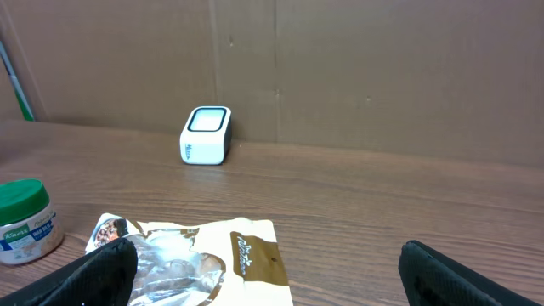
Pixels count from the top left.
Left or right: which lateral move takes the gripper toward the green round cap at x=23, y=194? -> Left
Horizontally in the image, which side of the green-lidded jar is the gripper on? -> Right
